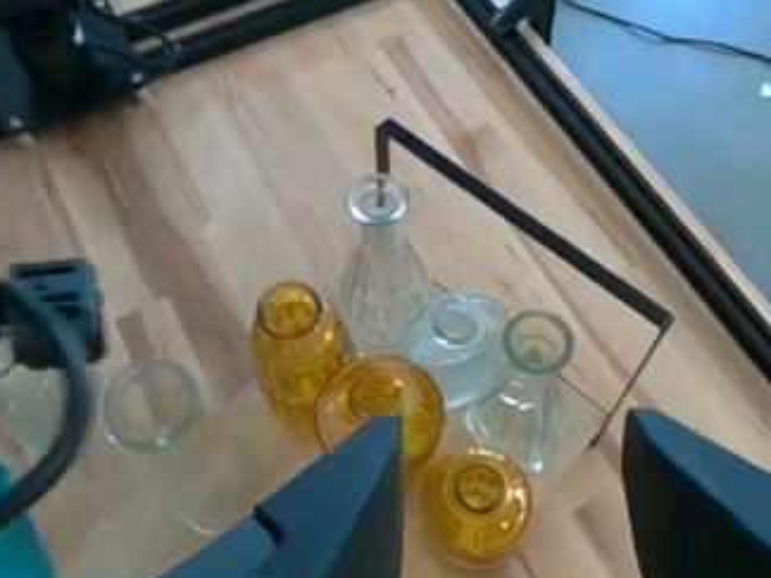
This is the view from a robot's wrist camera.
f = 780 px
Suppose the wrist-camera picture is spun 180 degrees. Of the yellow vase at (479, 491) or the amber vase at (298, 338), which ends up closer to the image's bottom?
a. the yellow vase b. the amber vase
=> b.
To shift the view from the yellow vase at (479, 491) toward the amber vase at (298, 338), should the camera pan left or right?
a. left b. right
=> a.
